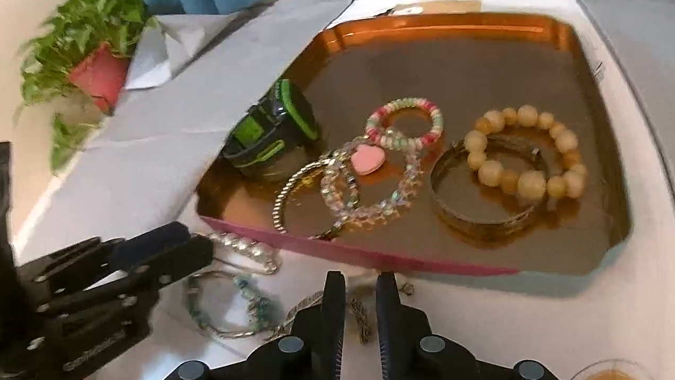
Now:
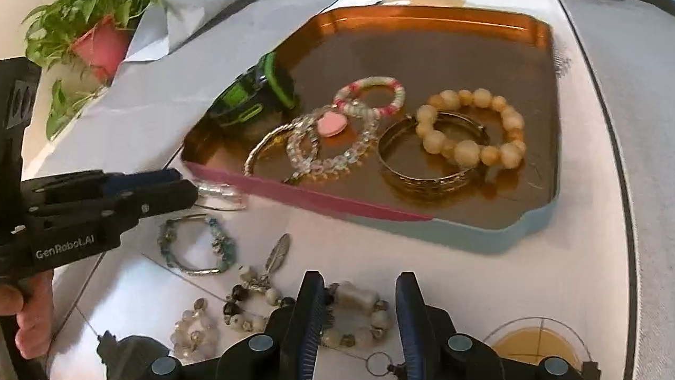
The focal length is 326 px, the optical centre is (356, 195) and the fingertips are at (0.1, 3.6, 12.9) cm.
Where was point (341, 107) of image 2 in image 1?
[376, 139]
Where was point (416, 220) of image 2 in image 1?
[490, 275]
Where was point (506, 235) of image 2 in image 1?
[584, 279]
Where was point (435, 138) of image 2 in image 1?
[491, 168]
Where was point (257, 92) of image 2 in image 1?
[277, 127]
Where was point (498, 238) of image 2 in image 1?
[580, 281]
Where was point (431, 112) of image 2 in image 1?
[481, 139]
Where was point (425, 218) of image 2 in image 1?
[505, 270]
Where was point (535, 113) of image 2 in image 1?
[580, 127]
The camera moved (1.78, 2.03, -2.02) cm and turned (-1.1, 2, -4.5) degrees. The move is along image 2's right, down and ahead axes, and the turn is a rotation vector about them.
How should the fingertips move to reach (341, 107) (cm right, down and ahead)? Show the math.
Same point in image 1: (376, 139)
Lens distortion: small
Corrected for the turn = (376, 139) rotated by (1.1, -2, 4.5) degrees = (369, 134)
Parallax in x = 369 − 341 = 28 px
Pixels from centre = 369 − 356 = 13 px
Depth = (focal length × move right − pixels from centre × move ahead) / parallax = (326 × 1.78 − 13 × (-2.02)) / 28 = (580.28 − (-26.26)) / 28 = 606.54 / 28 = 21.7 cm
Right of the camera ≈ -1.0 cm
Down from the camera ≈ -6.0 cm
Offset = (right, down, depth) − fingertips = (-1.0, -6.0, 21.7) − (0.1, 3.6, 12.9) = (-1.1, -9.6, 8.8) cm
Would the fingertips close on that exact spot? no
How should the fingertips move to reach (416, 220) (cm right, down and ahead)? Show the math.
Same point in image 1: (490, 275)
Lens distortion: too large to triangulate
Depth by eye ≈ 13.5 cm
Right of the camera = (x − centre x) × depth / focal length = (416 − 356) × 13.5 / 326 = 2.5 cm
Down from the camera = (y − centre y) × depth / focal length = (220 − 195) × 13.5 / 326 = 1.0 cm
Offset = (right, down, depth) − fingertips = (2.5, 1.0, 13.5) − (0.1, 3.6, 12.9) = (2.4, -2.6, 0.6) cm
Would the fingertips close on that exact spot? no
